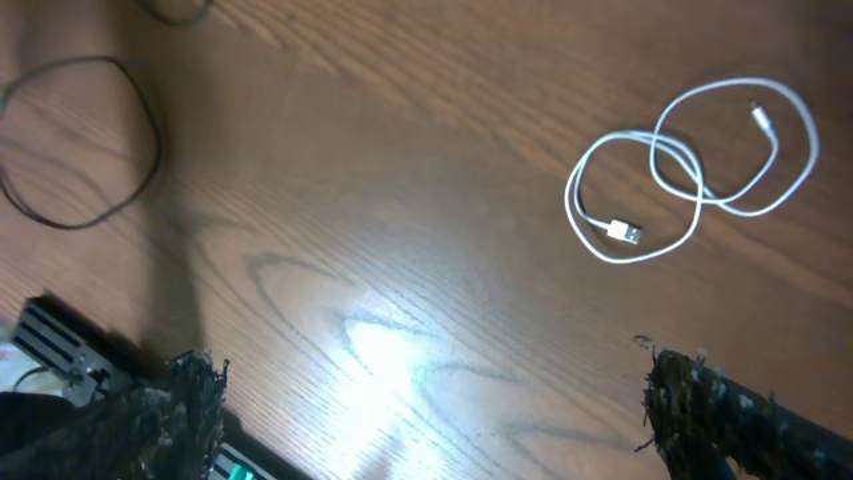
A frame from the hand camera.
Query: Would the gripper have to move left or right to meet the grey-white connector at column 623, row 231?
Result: right
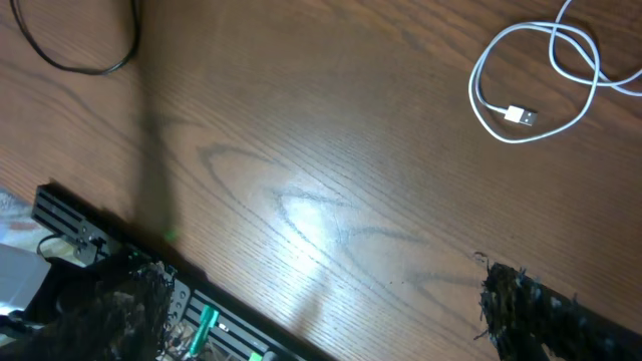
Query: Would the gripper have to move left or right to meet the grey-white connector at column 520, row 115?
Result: right
